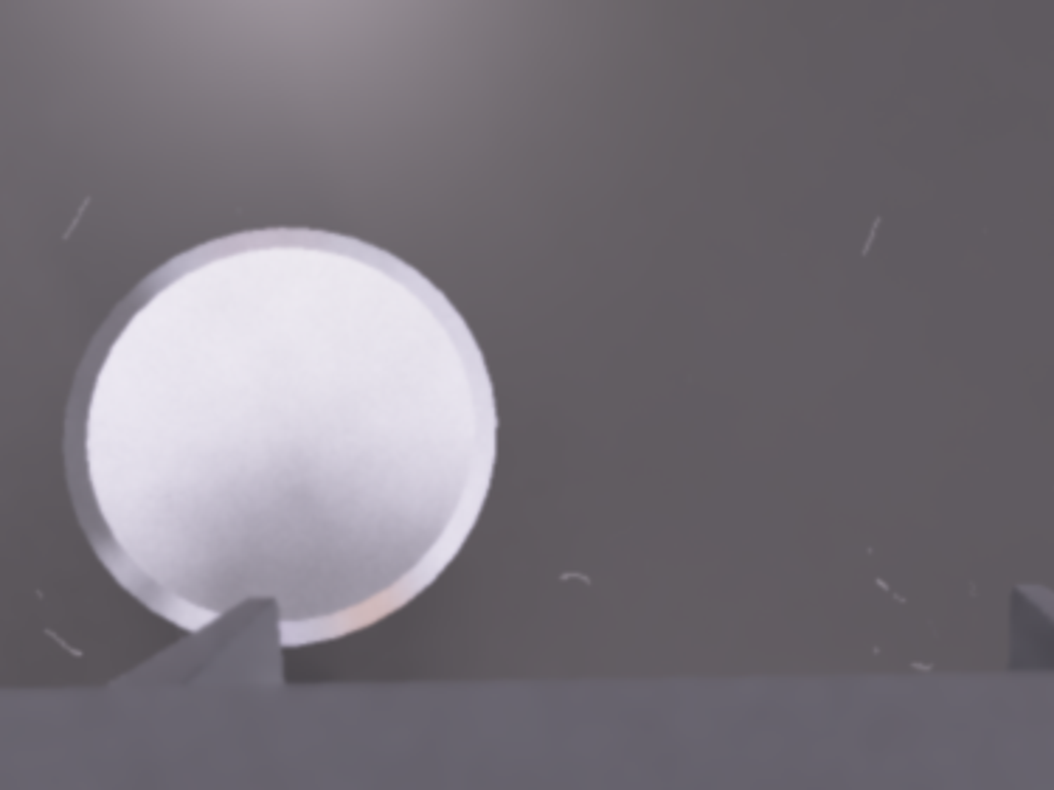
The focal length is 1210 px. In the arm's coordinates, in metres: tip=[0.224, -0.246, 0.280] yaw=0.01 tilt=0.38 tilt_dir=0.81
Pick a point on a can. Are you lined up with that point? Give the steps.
Can: at (279, 434)
Spot straight below the gripper: (427, 532)
Offset right in the image ≈ -0.035 m
Offset up in the image ≈ 0.022 m
Image right, in the arm's axes = (cos(yaw), sin(yaw)) = (cos(0.01), sin(0.01)) = (1.000, 0.010)
Image up, in the arm's axes = (-sin(yaw), cos(yaw)) = (-0.010, 1.000)
Move = offset right × image right + offset up × image up = -0.035 × (1.000, 0.010) + 0.022 × (-0.010, 1.000) = (-0.035, 0.022) m
Goal = tip + move = (0.224, -0.246) + (-0.035, 0.022) = (0.189, -0.224) m
Length of the move = √((-0.035)² + 0.022²) = 0.041 m
Lined up (within 0.02 m)? 0.041 ≥ 0.02, so no
